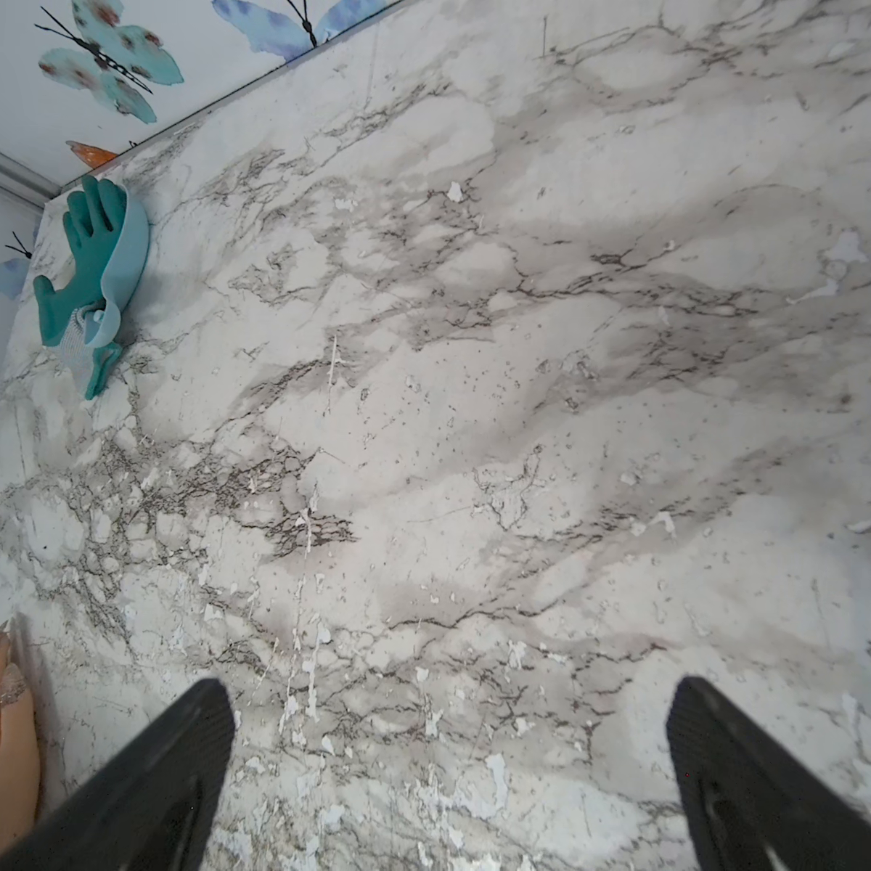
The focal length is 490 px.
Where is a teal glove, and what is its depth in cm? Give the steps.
Location: (96, 204)
Opposite edges: (55, 345), (96, 181)
Size in the image = √((96 - 55)² + (345 - 181)²) = 169 px
True size ≈ 15.8 cm
Distance from the camera = focal length × true size / size in the image = 490 × 15.8 / 169 = 45.8 cm
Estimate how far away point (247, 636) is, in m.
0.29
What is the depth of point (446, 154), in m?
0.28
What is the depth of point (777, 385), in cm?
17.9
